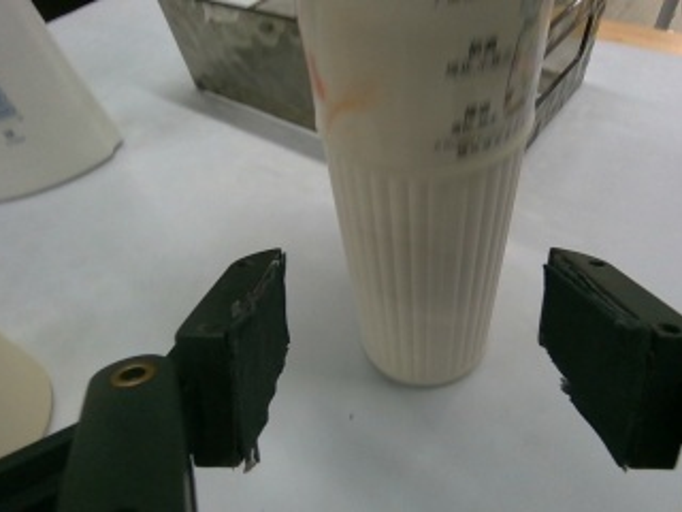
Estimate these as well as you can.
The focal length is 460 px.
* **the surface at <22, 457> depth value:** 7 centimeters
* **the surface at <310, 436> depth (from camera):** 18 centimeters
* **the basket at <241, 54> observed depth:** 30 centimeters
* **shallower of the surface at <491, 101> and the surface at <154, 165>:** The surface at <491, 101>
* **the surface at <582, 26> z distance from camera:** 27 centimeters
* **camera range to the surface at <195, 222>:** 27 centimeters
